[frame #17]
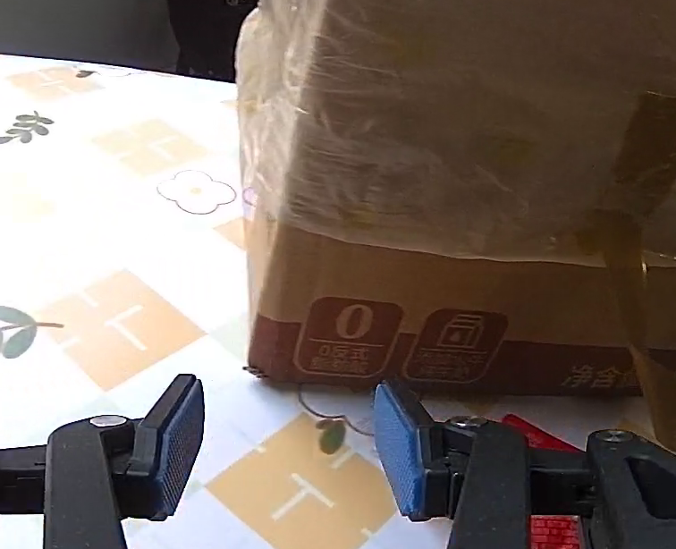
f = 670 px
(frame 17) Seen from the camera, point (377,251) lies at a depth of 23.2 centimeters.
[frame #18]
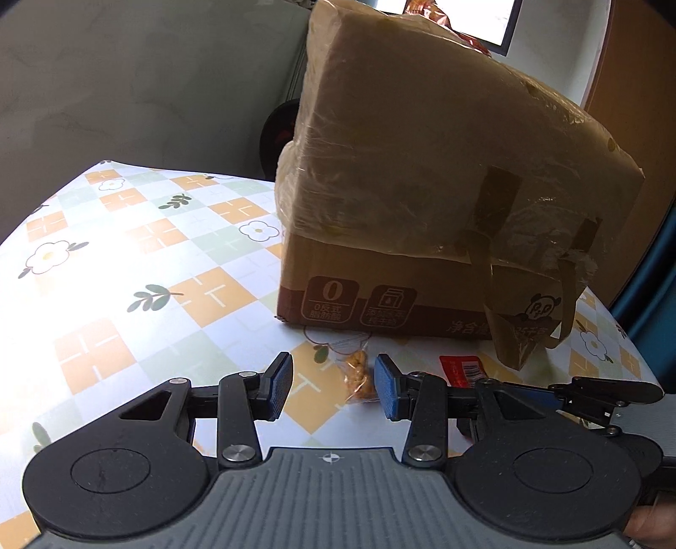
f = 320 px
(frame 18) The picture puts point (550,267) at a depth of 21.0 centimeters.
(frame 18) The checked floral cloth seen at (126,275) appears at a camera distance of 22.9 centimeters.
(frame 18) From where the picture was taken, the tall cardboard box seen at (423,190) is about 16.2 centimeters away.
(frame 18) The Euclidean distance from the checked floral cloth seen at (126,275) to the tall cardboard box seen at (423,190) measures 24.2 centimeters.
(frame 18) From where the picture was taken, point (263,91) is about 121.9 centimeters away.
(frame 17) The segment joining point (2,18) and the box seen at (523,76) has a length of 119.0 centimeters.
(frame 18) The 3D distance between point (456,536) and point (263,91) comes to 153.8 centimeters.
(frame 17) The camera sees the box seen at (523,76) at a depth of 19.0 centimeters.
